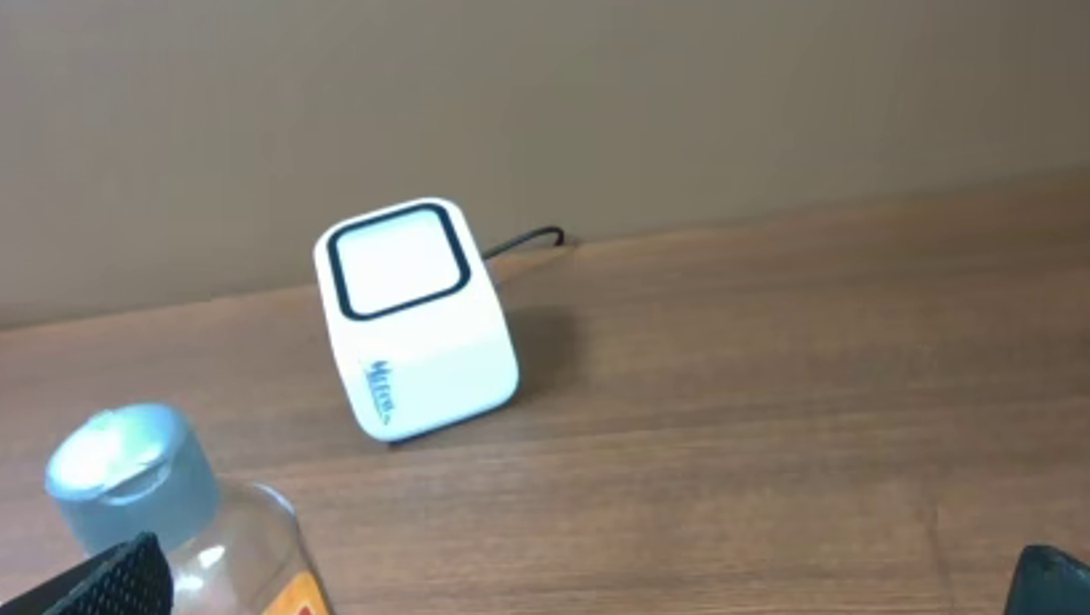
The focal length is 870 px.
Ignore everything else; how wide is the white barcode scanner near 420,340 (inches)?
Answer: roughly 3.4 inches
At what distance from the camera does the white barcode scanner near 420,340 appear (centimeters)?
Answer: Its depth is about 44.7 centimeters.
